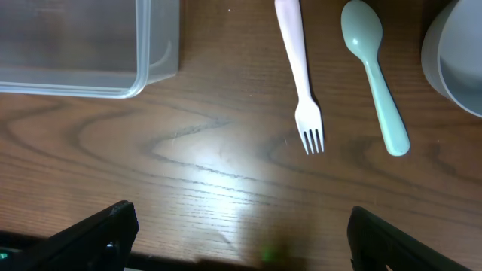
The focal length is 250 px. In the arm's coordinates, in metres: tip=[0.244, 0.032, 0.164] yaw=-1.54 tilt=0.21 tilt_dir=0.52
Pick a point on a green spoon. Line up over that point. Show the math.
Green spoon: pixel (374, 71)
Where the gripper would land: (255, 127)
Offset right in the picture ≈ 0.113 m
Offset up in the picture ≈ 0.060 m
Picture right, in the arm's axes = (cos(yaw), sin(yaw)) = (cos(-1.54), sin(-1.54)) = (0.031, -1.000)
Picture up, in the arm's axes = (-sin(yaw), cos(yaw)) = (1.000, 0.031)
Move = offset right × picture right + offset up × picture up = 0.113 × (0.031, -1.000) + 0.060 × (1.000, 0.031) = (0.064, -0.111) m
Goal = tip + move = (0.244, 0.032) + (0.064, -0.111) = (0.308, -0.079) m
Distance to move = √(0.064² + (-0.111)²) = 0.128 m
Lined up before the move (within 0.02 m)? 0.128 ≥ 0.02, so no
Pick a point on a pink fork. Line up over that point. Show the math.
Pink fork: pixel (299, 75)
Where the gripper would land: (255, 127)
Offset right in the picture ≈ 0.042 m
Offset up in the picture ≈ 0.055 m
Picture right, in the arm's axes = (cos(yaw), sin(yaw)) = (cos(-1.54), sin(-1.54)) = (0.031, -1.000)
Picture up, in the arm's axes = (-sin(yaw), cos(yaw)) = (1.000, 0.031)
Move = offset right × picture right + offset up × picture up = 0.042 × (0.031, -1.000) + 0.055 × (1.000, 0.031) = (0.056, -0.040) m
Goal = tip + move = (0.244, 0.032) + (0.056, -0.040) = (0.300, -0.008) m
Distance to move = √(0.056² + (-0.040)²) = 0.069 m
Lined up before the move (within 0.02 m)? 0.069 ≥ 0.02, so no
